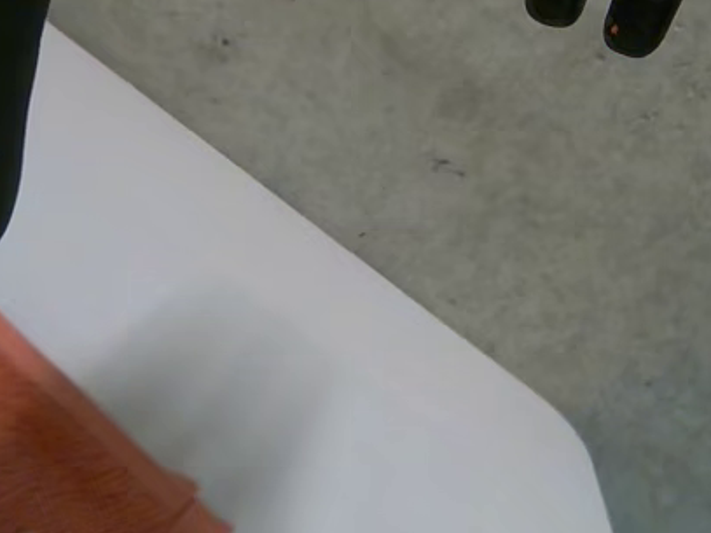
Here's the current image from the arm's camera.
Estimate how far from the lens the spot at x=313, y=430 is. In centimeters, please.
Close to 34.5 centimetres.

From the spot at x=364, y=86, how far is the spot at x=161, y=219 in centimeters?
Just about 20.3 centimetres.

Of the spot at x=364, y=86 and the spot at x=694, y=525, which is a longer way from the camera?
Looks like the spot at x=694, y=525.

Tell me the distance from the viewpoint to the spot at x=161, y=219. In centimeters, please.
Estimated at 43.2 centimetres.

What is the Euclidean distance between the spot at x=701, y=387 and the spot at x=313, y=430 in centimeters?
Estimated: 38.9 centimetres.

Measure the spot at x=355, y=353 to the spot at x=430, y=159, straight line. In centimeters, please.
Around 18.9 centimetres.

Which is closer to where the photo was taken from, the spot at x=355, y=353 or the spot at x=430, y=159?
Going with the spot at x=355, y=353.

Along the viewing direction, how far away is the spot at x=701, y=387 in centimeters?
About 58.2 centimetres.

